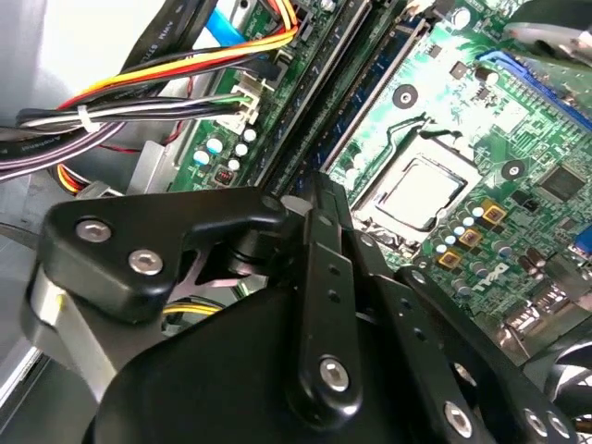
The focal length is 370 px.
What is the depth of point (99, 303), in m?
0.068
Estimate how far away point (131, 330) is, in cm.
6.8
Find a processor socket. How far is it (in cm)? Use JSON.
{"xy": [426, 178], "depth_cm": 19.3}
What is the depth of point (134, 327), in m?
0.069
